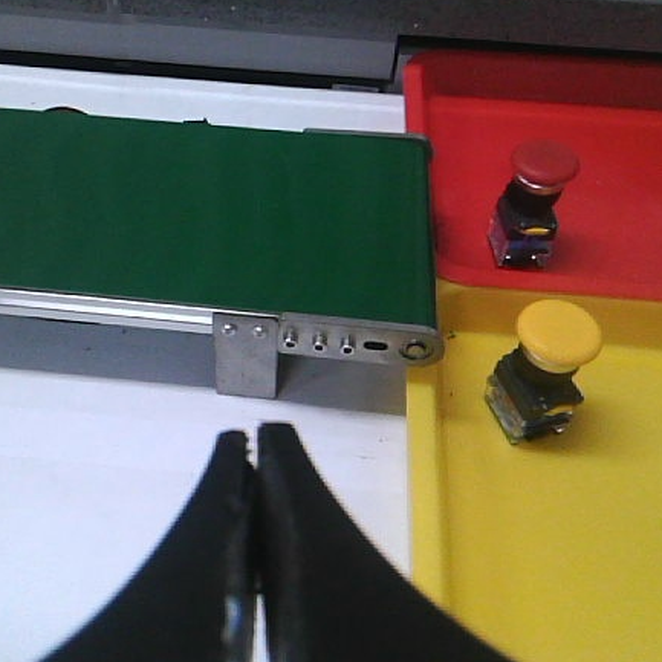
Q1. Suppose the picture is rotated 270 degrees clockwise. Is the red button at pixel (548, 164) then in the bottom or top half?
A1. top

Q2. Pushing the red button at pixel (548, 164) leftward: does that bring it nearer the image centre?
A2. yes

